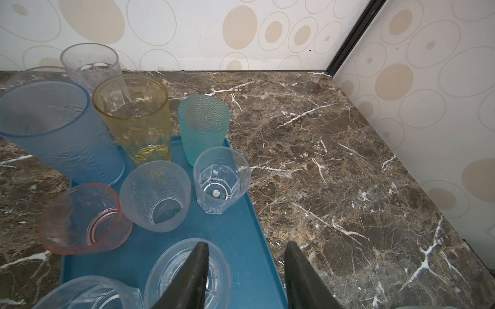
In a 1x2 grid whose cells are indexed by decreasing x, which cell contains the frosted blue tumbler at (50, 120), column 0 or column 1?

column 1

Moving sideways at a steady speed, the frosted blue tumbler would exit the picture quickest by heading which way, right or left?

left

